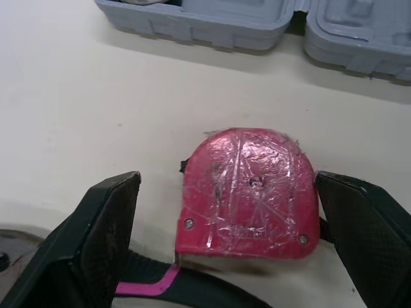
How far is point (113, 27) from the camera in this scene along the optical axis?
0.16 metres

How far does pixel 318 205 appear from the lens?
9.9 centimetres

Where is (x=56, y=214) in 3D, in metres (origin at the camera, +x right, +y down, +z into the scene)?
(-0.073, 0.028, 0.121)

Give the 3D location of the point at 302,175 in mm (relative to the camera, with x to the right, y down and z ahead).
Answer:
(38, 8, 100)

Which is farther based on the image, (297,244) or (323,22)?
(323,22)

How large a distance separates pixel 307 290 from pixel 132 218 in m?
0.07

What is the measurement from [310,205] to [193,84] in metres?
0.09

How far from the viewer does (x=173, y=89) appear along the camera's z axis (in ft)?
0.46

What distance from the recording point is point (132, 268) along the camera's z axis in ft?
0.32

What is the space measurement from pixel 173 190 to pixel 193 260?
0.03 m

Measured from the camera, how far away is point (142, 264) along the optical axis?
97 mm

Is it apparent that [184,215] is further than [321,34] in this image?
No

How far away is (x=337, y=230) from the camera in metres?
0.09

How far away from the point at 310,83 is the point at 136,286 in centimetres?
12.8

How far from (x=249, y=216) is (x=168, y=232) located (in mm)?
41

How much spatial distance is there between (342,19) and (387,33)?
25 millimetres

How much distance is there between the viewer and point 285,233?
93 millimetres

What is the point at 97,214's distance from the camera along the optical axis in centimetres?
6.4

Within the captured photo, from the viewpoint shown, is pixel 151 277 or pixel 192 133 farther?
pixel 192 133

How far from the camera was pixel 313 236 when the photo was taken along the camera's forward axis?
0.09 meters

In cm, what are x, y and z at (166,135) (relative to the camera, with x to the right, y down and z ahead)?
(-2.1, -1.0, 13.1)
